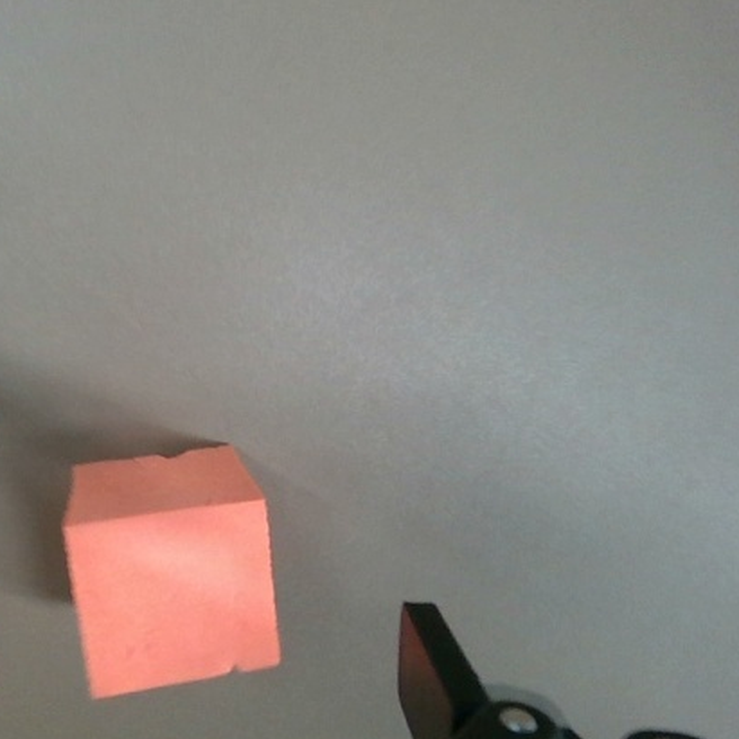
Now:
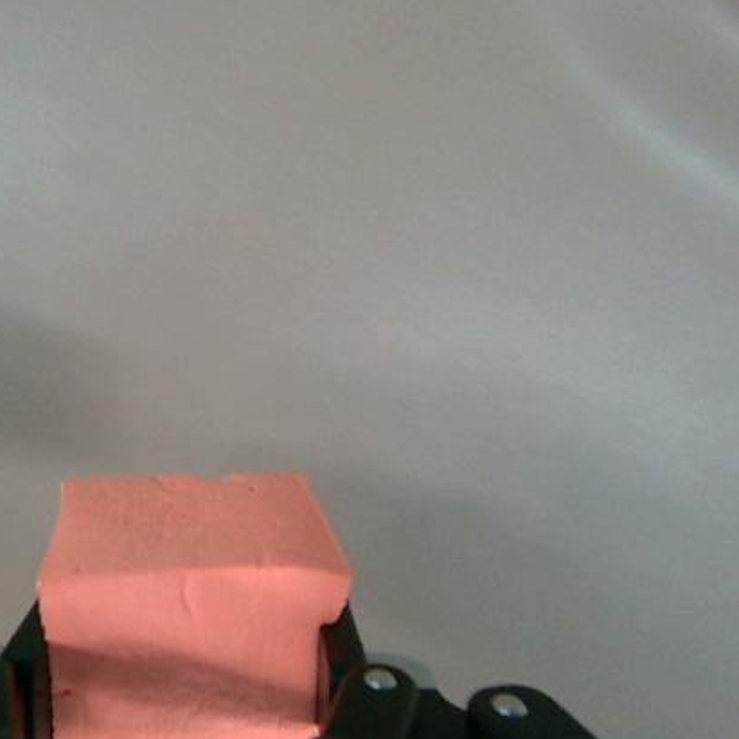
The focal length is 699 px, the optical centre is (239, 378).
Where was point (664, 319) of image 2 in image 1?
out of view
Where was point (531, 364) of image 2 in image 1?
[305, 41]
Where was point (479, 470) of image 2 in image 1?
[230, 197]
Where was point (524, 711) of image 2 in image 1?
on the gripper
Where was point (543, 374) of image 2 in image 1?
[323, 59]
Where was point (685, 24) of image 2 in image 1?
out of view
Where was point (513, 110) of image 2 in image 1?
out of view
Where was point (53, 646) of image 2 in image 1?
on the gripper
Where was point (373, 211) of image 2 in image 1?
out of view
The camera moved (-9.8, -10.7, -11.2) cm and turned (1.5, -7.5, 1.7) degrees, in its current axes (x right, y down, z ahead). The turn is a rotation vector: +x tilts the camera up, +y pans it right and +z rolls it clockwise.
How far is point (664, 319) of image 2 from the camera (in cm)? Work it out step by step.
Match in image 1: out of view, so can't triangulate
Depth ~ 35.6 cm
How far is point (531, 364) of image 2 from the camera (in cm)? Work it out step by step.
Match in image 1: (305, 41)
Lens distortion: small
Corrected for the turn = (305, 41) rotated by (-1.5, 7.5, -1.7) degrees = (388, 54)
Parallax in y = 54 - 364 = -310 px
Pixels from centre = 54 - 378 = -324 px
Depth = (focal length * move down - pixels from centre * move ahead) / parallax = (699 * (-10.7) - (-324) * (-11.2)) / (-310) = (-7479.3 - 3628.8) / (-310) = -11108.1 / (-310) = 35.8 cm
